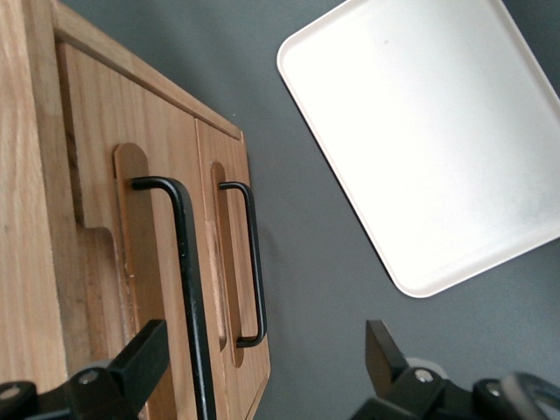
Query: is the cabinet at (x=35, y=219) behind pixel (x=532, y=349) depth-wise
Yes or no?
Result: no
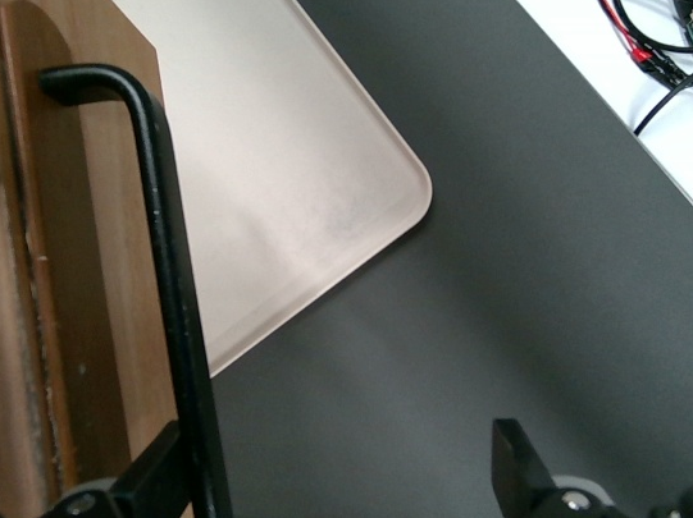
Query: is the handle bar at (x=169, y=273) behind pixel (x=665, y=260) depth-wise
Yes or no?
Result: no
